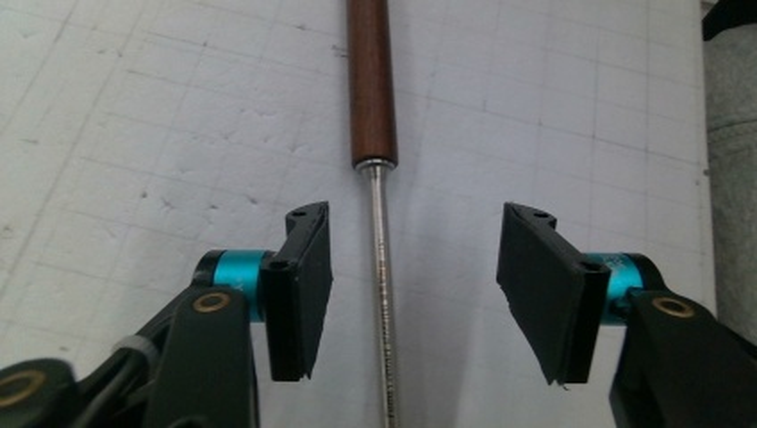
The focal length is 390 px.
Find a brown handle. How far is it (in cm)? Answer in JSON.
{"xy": [372, 93], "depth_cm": 14.4}
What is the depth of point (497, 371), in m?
0.13
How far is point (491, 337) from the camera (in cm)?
13.7
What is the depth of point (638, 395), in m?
0.06
